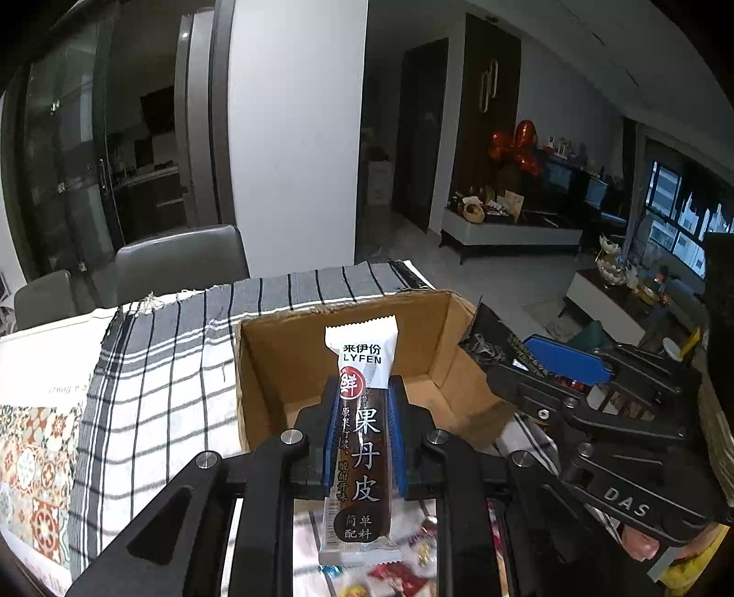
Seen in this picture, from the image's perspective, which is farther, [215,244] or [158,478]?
[215,244]

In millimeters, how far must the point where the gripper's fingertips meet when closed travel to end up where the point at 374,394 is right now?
22

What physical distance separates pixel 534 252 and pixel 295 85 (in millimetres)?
2831

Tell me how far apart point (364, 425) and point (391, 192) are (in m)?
3.67

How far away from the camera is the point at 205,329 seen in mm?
455

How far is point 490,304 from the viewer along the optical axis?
1867 millimetres

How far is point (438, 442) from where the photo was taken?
0.08 metres

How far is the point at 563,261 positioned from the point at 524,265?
0.80 m

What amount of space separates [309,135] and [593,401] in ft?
4.34

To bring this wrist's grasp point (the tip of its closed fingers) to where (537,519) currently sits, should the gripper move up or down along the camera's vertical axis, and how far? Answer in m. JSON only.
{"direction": "down", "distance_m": 0.017}

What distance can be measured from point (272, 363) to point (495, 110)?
2.70 metres

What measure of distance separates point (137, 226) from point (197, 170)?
226.7cm

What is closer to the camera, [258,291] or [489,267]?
[258,291]

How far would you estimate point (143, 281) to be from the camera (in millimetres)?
527

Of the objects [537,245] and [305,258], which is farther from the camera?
[537,245]

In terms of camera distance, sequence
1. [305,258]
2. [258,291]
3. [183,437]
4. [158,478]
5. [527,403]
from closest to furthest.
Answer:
[527,403] → [158,478] → [183,437] → [258,291] → [305,258]

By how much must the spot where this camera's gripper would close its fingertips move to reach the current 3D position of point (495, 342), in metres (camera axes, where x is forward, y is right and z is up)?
(0.008, 0.071, 0.019)

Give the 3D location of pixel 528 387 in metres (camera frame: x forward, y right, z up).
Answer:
(0.108, 0.074, -0.034)

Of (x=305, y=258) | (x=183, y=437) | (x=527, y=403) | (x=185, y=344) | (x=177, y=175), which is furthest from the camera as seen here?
(x=177, y=175)

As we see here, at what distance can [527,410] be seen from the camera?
104mm

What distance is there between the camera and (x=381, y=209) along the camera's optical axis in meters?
3.38

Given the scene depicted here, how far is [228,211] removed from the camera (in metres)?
1.16

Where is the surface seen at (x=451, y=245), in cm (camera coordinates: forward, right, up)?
(251.1, 82.5, 62.3)

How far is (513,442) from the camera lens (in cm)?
31.0

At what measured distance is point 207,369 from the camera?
0.38m

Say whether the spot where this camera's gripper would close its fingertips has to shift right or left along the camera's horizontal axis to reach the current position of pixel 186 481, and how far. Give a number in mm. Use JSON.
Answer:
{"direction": "left", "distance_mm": 49}

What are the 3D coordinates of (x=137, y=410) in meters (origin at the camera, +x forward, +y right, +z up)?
(0.301, -0.338, -0.146)
